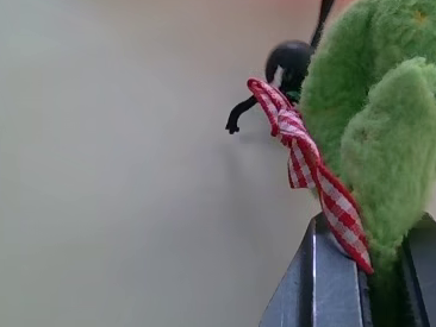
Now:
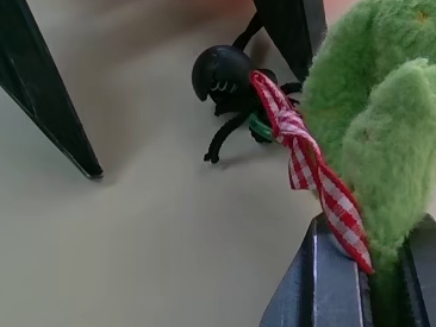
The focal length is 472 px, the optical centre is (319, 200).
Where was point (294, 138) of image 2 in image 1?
on the gripper
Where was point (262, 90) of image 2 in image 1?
on the gripper
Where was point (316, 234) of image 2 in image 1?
on the gripper
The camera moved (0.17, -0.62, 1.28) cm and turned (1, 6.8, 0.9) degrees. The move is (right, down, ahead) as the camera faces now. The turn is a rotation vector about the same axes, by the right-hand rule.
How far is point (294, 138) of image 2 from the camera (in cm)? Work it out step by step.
Same point in image 1: it moves with the camera, so can't triangulate
Depth by eye ~ 8.9 cm
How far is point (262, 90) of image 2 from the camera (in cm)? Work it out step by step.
Same point in image 1: it moves with the camera, so can't triangulate
Depth by eye ~ 10.4 cm
